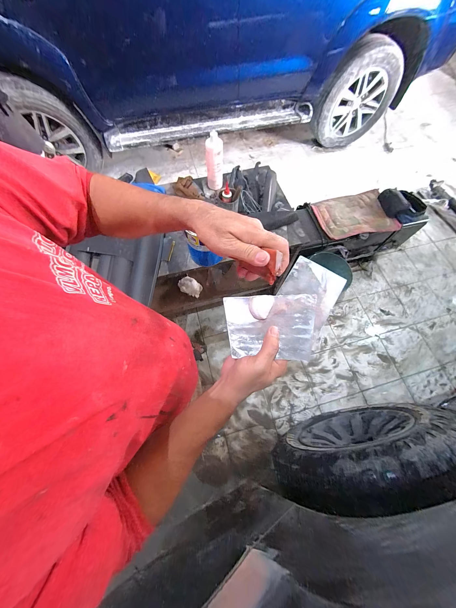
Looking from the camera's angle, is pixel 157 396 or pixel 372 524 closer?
pixel 157 396

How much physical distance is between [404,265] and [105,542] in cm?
274.9

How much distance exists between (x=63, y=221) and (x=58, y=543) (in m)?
0.342

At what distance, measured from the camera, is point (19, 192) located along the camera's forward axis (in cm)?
22.7

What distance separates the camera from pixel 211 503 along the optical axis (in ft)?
3.982

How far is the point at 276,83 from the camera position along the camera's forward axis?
1972mm

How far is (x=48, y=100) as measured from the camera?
157.2 cm

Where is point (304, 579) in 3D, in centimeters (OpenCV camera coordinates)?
(13.6, 49.4, 37.1)

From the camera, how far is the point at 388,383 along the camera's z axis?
62.66 inches

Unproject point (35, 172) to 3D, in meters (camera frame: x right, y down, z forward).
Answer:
(-0.228, -0.156, 0.245)

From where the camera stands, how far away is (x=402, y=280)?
78.84 inches

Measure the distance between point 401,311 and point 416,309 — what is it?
0.573 feet

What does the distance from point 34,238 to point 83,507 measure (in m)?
0.270

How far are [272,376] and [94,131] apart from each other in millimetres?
2494

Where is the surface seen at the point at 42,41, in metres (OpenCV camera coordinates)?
(-1.259, -1.784, 1.408)

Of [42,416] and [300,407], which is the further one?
[300,407]

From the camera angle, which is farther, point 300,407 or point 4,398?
point 300,407

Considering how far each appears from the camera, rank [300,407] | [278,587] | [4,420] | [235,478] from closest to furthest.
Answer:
[4,420] → [278,587] → [235,478] → [300,407]

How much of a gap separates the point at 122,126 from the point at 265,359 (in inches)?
99.40

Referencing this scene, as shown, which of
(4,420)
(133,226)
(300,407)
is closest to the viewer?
(4,420)

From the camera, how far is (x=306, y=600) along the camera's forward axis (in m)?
0.342

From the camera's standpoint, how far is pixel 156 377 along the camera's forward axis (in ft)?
1.011

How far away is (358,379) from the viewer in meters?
1.558
